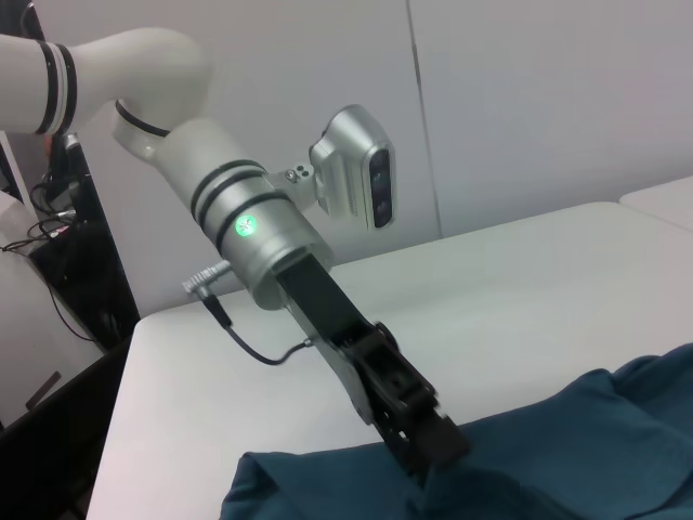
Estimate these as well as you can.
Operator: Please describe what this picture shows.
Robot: A white and silver robot arm with a black gripper reaches down to a dark teal cloth on a white surface, in front of a pale wall.
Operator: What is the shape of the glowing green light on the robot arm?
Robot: Round, like a disc.
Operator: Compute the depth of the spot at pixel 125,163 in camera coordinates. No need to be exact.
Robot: 79 cm.
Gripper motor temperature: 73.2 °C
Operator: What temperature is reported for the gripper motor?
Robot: The reported gripper motor temperature is 73.2 °C.
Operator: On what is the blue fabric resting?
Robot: The blue fabric is resting on the white table.
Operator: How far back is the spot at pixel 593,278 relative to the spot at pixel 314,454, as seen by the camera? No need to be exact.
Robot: 20 cm.
